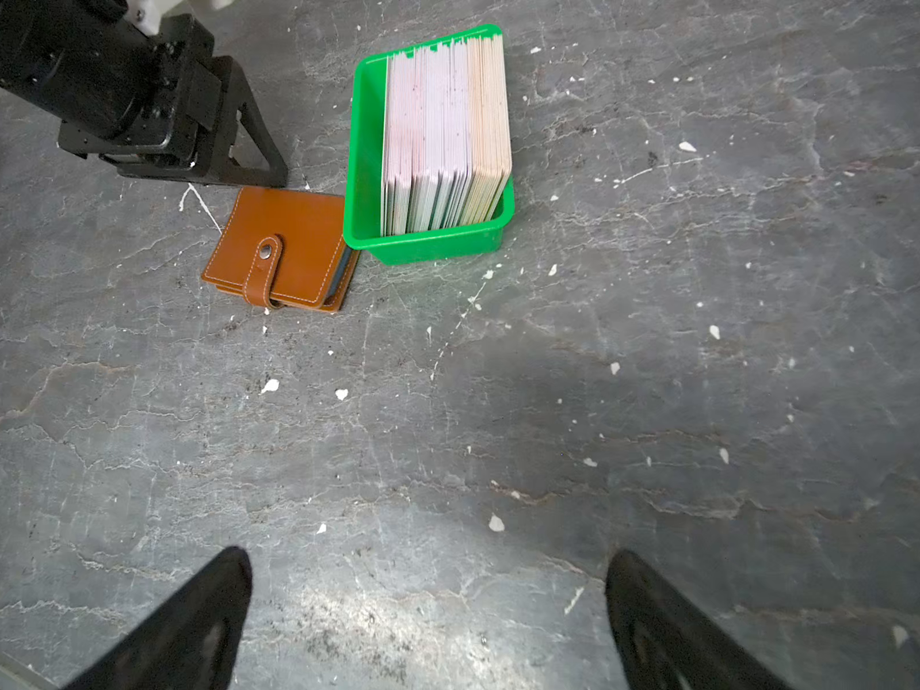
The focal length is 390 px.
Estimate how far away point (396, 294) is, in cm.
24.7
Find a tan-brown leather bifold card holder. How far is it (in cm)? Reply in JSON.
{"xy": [282, 260], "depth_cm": 25.6}
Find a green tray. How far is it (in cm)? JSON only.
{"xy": [478, 238], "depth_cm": 21.8}
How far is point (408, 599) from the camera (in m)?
0.199
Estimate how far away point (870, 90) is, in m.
0.207
